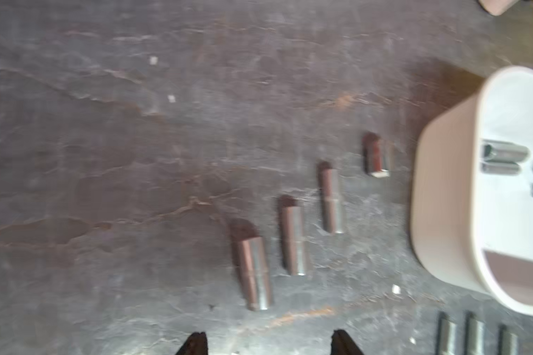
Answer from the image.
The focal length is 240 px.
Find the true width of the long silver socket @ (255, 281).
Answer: 1.9 cm
